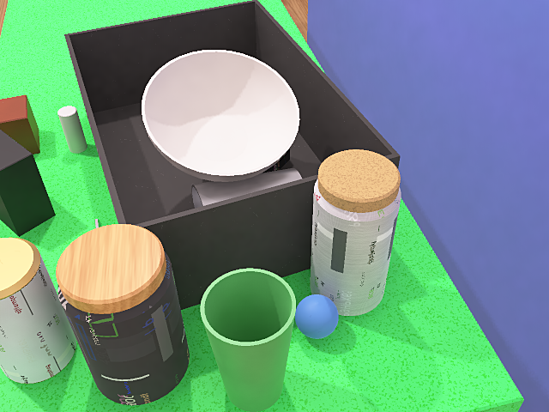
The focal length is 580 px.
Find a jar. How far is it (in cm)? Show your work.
Location: (124, 312)
Edges: (75, 336), (177, 292)
Apparent span = √((177 − 75)² + (336 − 292)²) = 111 px
Real span ≈ 8.1 cm
Distance = focal length × real span ÷ apparent span = 580 × 8.1 ÷ 111 = 42.3 cm
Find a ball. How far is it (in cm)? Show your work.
Location: (316, 316)
Edges: (316, 294), (316, 338)
Apparent span = 338 − 294 = 44 px
Real span ≈ 3.8 cm
Distance = focal length × real span ÷ apparent span = 580 × 3.8 ÷ 44 = 50.1 cm
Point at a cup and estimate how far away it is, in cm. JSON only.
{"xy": [248, 319], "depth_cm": 48.1}
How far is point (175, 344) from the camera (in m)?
0.467
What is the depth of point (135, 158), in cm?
73.2
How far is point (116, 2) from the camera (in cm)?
108.6
